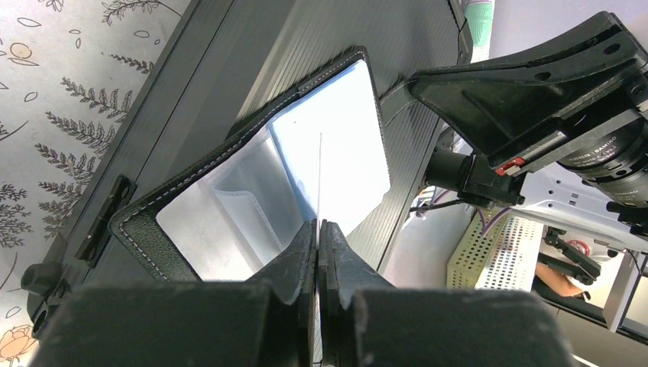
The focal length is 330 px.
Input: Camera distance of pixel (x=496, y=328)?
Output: 3 cm
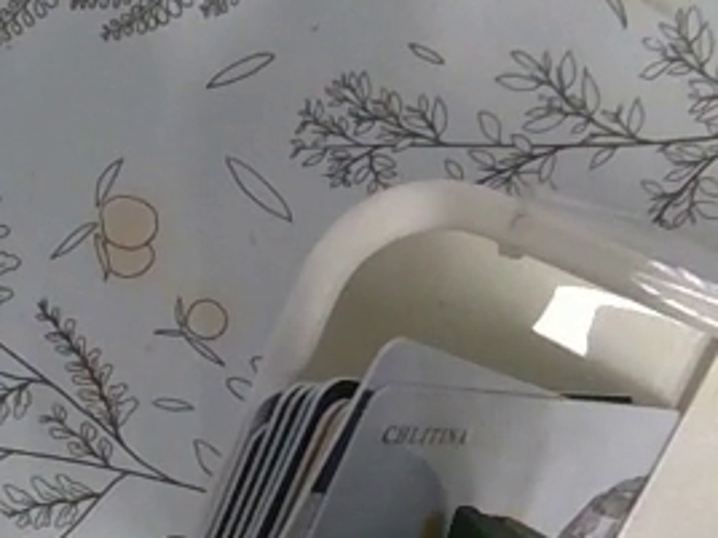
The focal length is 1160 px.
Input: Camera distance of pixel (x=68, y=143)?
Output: 18 cm
